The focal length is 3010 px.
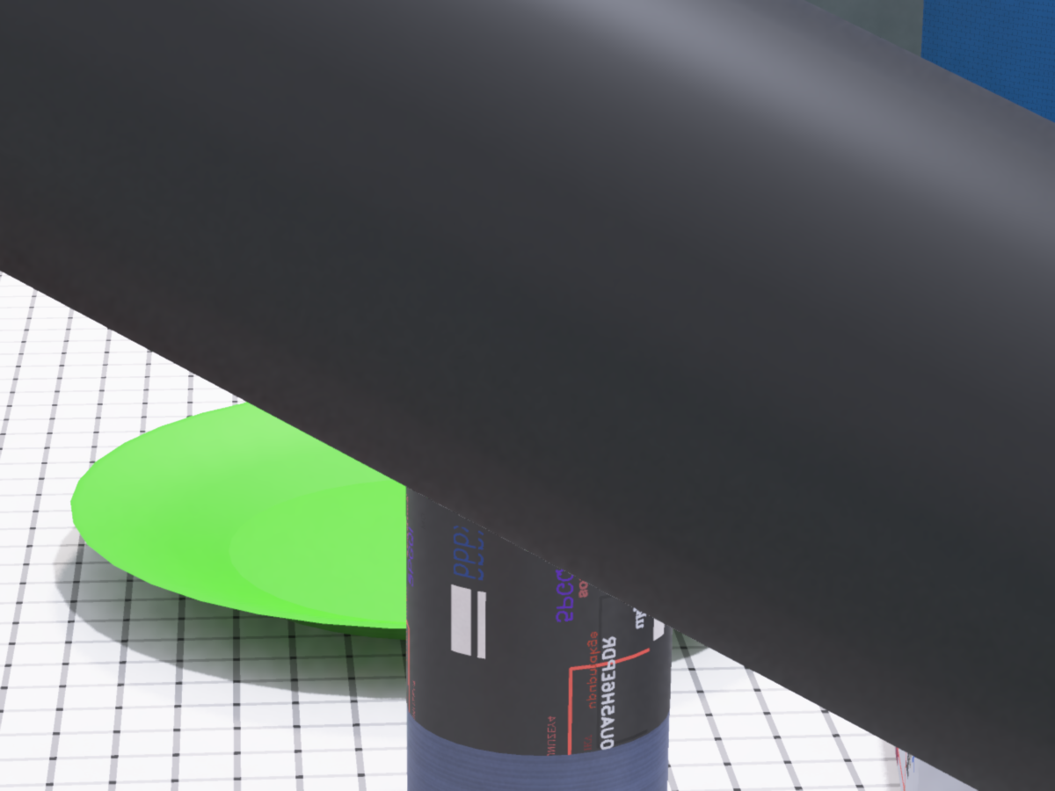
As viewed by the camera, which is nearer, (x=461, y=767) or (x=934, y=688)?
(x=934, y=688)

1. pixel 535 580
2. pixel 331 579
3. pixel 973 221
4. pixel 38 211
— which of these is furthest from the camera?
pixel 331 579

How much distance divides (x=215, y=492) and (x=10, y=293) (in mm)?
272

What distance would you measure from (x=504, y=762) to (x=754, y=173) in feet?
1.18

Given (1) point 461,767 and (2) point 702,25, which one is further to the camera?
(1) point 461,767

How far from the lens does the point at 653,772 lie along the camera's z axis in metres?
0.68

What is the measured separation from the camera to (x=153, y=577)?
81.2 centimetres

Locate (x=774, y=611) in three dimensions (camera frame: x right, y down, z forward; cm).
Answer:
(2.7, 2.3, 32.3)

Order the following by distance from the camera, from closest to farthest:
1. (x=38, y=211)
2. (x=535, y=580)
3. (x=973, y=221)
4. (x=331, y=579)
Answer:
(x=973, y=221) → (x=38, y=211) → (x=535, y=580) → (x=331, y=579)

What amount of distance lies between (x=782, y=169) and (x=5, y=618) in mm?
555

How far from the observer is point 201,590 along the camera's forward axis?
2.671 feet

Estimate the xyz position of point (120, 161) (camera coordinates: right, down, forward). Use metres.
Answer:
(-0.044, -0.026, 0.329)

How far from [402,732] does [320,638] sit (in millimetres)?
67

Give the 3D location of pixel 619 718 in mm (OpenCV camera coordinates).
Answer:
(20, 71, 662)

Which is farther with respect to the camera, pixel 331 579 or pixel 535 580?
pixel 331 579

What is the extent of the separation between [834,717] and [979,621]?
18.53 inches

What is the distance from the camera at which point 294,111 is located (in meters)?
0.32

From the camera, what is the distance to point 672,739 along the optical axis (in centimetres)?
76.5

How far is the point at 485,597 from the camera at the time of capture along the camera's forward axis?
650mm

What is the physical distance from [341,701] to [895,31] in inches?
136.85

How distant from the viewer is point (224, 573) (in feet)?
2.81

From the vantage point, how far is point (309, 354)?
1.086ft

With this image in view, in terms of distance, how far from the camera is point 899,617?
31.7 centimetres
